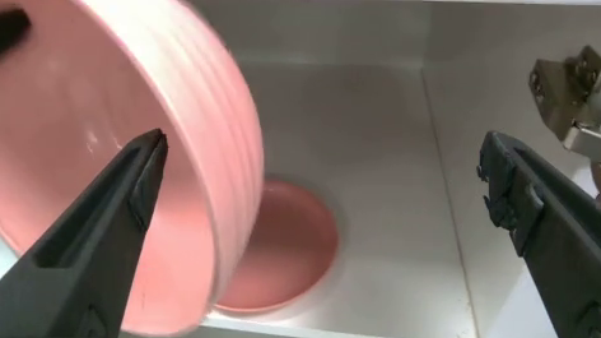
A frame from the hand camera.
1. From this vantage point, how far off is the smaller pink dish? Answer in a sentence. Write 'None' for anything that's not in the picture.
The range from the camera to the smaller pink dish is 16.7 inches.
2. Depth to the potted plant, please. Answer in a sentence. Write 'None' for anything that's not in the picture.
None
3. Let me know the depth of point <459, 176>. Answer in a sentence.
The camera sees point <459, 176> at a depth of 17.3 inches.
